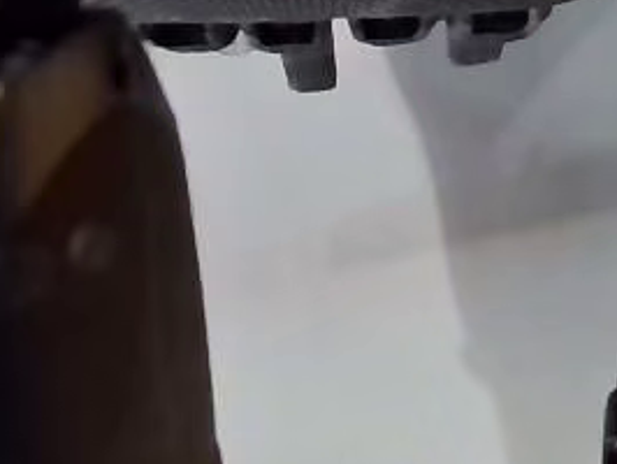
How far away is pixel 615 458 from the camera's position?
0.334m

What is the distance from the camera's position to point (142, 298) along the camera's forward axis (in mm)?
55

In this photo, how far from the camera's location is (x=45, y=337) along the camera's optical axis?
0.151 feet

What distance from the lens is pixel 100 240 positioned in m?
0.051

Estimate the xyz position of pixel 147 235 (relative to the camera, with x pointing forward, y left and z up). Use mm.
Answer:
(56, 13, 0)

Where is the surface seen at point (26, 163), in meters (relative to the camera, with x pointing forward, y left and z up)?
(0.045, 0.018, 0.004)

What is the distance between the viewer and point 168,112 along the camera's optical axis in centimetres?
6.5

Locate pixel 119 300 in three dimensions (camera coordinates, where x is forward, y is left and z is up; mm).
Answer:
(53, 14, -5)

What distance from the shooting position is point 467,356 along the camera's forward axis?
0.750 metres

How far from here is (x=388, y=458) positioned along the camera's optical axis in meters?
0.781

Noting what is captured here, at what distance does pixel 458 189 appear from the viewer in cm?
72.2

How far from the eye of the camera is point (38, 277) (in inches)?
1.78
